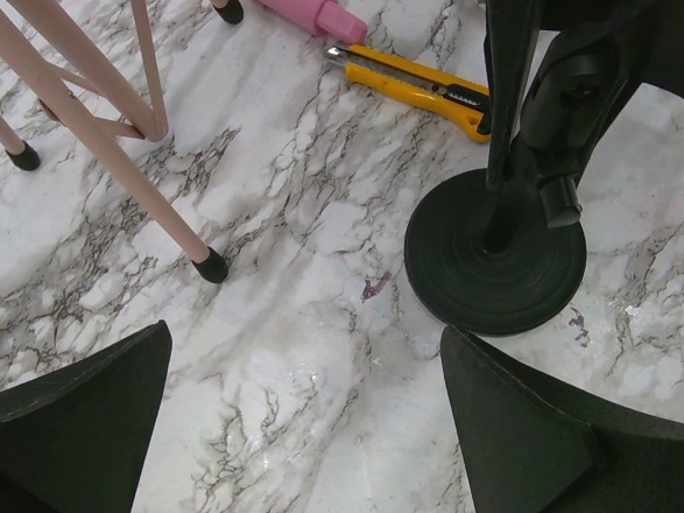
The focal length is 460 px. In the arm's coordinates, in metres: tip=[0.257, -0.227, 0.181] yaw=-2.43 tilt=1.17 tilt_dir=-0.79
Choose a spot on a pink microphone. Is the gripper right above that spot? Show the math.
Pink microphone: pixel (317, 13)
Spot straight below the gripper: (358, 376)
Offset right in the image ≈ -0.021 m
Offset up in the image ≈ 0.273 m
Image right, in the arm's axes = (cos(yaw), sin(yaw)) = (cos(-2.43), sin(-2.43)) = (-0.757, -0.653)
Image up, in the arm's axes = (-sin(yaw), cos(yaw)) = (0.653, -0.757)
Move = offset right × image right + offset up × image up = -0.021 × (-0.757, -0.653) + 0.273 × (0.653, -0.757) = (0.194, -0.193) m
Goal = tip + move = (0.257, -0.227) + (0.194, -0.193) = (0.451, -0.420) m
Distance to move = √(0.194² + (-0.193)²) = 0.274 m
Lined up (within 0.02 m)? 0.274 ≥ 0.02, so no
